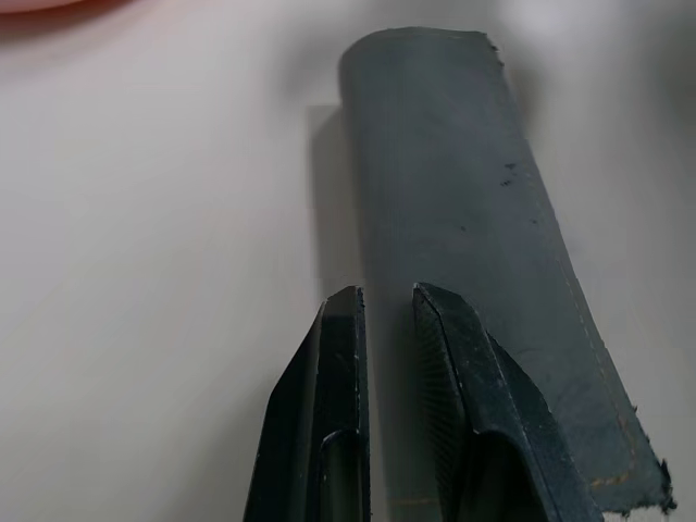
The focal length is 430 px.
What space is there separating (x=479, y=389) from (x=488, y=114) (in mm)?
97

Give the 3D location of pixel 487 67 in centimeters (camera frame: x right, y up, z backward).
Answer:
(4.6, 6.6, -14.3)

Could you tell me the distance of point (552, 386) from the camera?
0.089 metres

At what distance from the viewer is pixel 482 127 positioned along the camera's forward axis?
128 mm

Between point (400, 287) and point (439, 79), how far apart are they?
0.246 ft

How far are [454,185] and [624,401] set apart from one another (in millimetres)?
65

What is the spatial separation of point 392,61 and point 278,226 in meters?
0.067

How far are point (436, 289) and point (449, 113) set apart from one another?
6.5 centimetres

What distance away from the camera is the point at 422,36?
5.77 inches

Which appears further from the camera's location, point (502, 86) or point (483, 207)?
point (502, 86)

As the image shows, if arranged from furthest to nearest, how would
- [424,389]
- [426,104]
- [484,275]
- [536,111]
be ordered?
[536,111] > [426,104] > [484,275] > [424,389]

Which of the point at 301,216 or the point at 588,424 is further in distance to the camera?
the point at 301,216

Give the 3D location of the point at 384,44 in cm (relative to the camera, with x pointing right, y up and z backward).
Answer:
(1.2, 7.5, -14.6)

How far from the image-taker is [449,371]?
0.221 feet

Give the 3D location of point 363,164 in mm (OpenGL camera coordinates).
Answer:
(4, 29, -126)

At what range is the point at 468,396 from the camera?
0.206 feet

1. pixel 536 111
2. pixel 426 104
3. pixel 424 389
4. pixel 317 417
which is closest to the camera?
pixel 317 417

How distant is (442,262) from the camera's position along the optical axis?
0.106 m

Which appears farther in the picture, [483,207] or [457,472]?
[483,207]

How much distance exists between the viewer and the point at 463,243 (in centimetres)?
10.9

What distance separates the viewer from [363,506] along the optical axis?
65mm

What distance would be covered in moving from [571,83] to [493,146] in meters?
0.089

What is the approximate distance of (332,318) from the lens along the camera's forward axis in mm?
79
